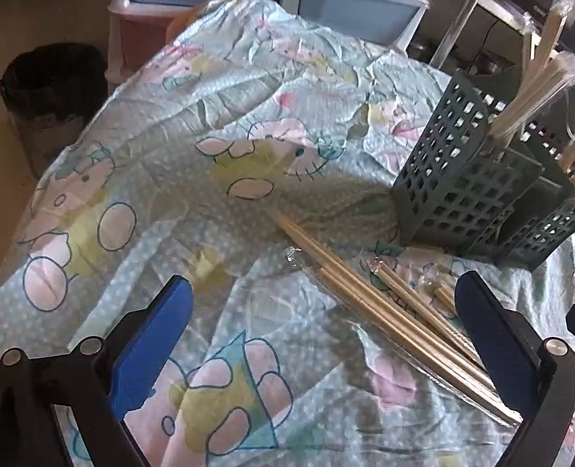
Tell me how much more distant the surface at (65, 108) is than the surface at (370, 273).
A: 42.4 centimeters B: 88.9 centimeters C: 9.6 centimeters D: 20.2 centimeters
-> A
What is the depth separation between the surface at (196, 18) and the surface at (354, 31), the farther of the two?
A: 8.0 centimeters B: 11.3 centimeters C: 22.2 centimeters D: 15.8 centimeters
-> C
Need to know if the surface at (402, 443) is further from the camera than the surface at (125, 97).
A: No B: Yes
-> A
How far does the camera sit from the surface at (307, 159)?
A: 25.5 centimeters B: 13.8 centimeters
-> A
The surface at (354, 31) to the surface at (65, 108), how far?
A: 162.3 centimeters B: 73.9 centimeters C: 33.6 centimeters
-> B
